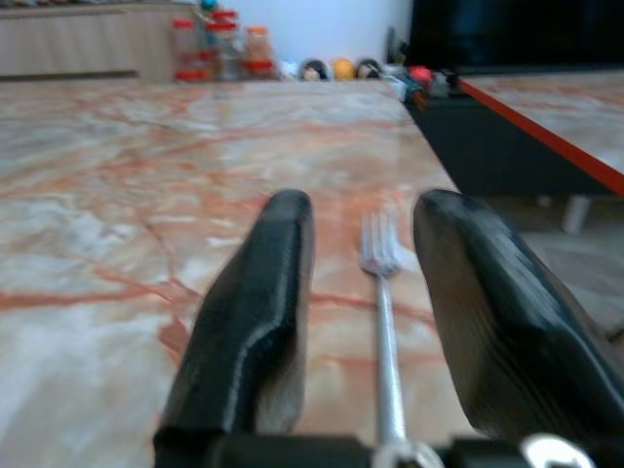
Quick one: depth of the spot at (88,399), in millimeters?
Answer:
The spot at (88,399) sits 166 mm from the camera.
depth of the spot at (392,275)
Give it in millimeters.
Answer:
Relative to the camera, the spot at (392,275) sits at a depth of 233 mm.
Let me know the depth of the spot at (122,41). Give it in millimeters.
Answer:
As far as I can tell, the spot at (122,41) is 1162 mm from the camera.
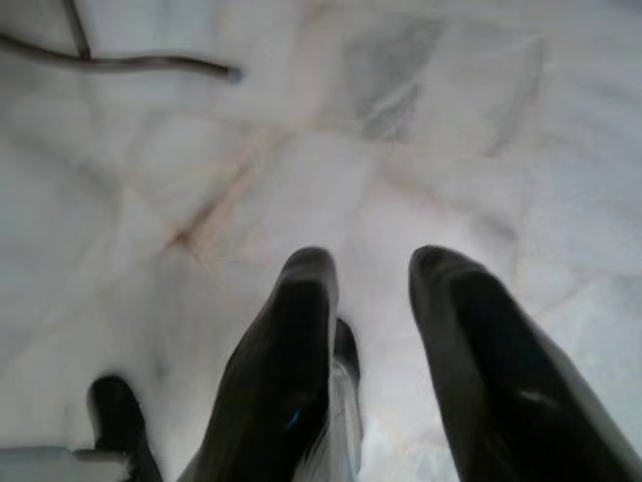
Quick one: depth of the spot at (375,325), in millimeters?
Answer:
The spot at (375,325) sits 635 mm from the camera.
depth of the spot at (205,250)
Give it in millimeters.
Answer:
Relative to the camera, the spot at (205,250) sits at a depth of 674 mm.
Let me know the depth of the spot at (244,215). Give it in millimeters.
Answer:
As far as I can tell, the spot at (244,215) is 681 mm from the camera.
